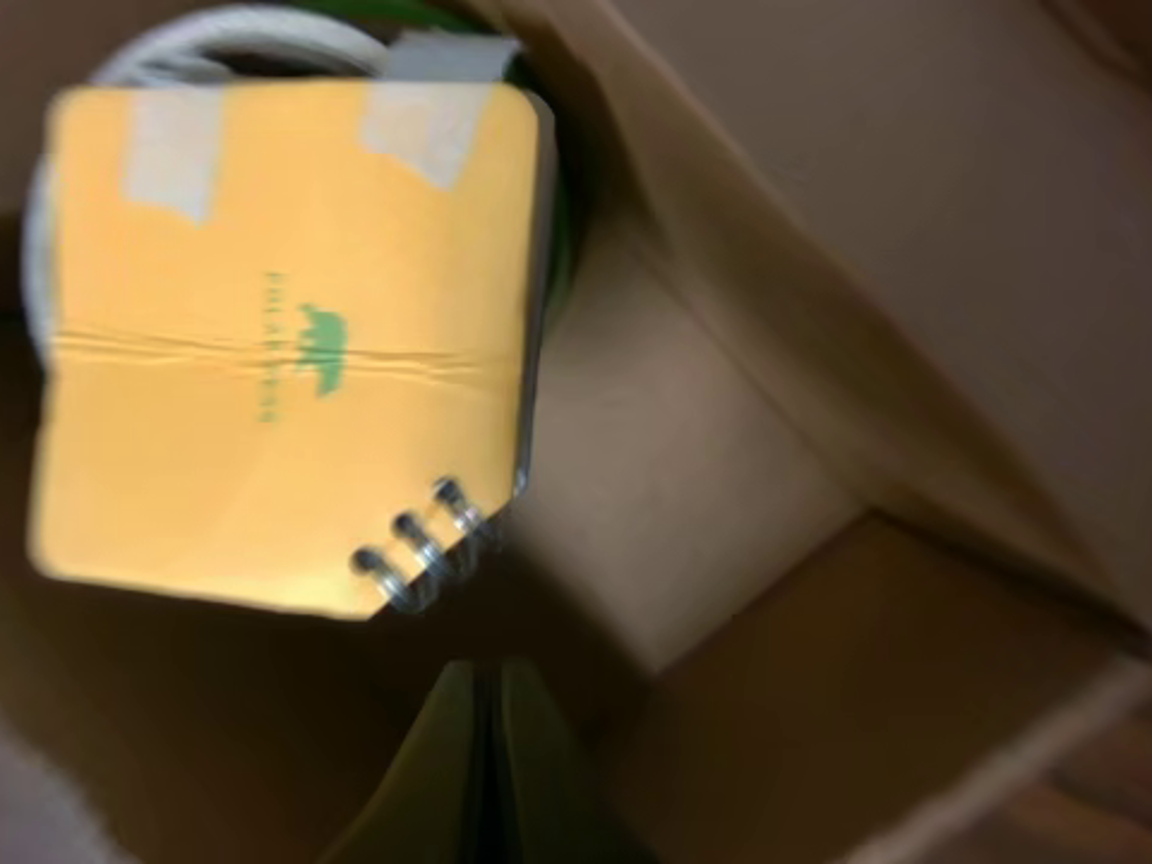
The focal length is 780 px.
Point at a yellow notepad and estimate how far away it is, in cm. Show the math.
Location: (296, 226)
Edge pixels: (274, 606), (302, 81)
Apparent size = sqrt((302 - 274)^2 + (606 - 81)^2) = 526 px
Physical size ≈ 7.3 cm
Depth = focal length * physical size / apparent size = 780 * 7.3 / 526 = 10.8 cm
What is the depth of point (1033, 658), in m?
0.112
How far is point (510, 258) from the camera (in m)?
0.104
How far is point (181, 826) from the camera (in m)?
0.127
